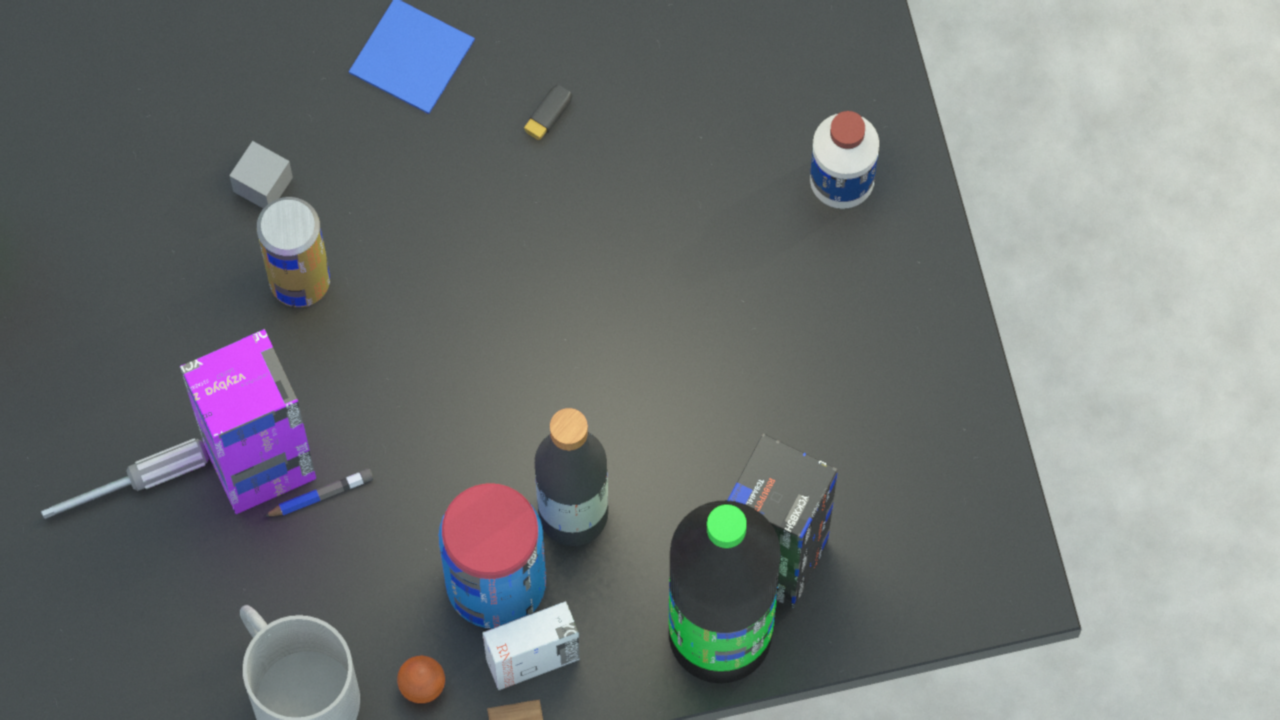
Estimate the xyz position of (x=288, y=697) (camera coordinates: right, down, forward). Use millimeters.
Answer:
(-295, 284, 3569)

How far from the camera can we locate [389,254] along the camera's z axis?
3.706 m

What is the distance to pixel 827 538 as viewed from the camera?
3.599 m

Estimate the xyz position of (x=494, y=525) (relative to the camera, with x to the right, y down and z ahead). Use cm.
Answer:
(-11.9, 13.5, 346.2)

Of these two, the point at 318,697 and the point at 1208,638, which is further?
the point at 1208,638

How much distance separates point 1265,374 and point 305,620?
57.43 inches

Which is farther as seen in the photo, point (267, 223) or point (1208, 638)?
point (1208, 638)

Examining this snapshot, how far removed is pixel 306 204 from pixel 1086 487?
125.1cm

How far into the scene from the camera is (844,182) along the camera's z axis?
12.017ft

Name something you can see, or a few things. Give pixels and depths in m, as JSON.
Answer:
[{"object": "can", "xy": [293, 252], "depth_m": 3.566}]

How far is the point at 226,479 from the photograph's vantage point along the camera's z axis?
3.537m

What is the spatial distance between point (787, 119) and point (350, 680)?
2.166 feet

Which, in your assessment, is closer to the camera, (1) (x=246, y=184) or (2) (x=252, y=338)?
(2) (x=252, y=338)

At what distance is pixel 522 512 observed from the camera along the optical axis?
11.371 feet

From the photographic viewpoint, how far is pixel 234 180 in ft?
12.124

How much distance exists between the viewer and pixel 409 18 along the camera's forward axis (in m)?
3.777

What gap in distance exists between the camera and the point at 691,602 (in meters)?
3.380

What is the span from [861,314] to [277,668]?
59.1 cm
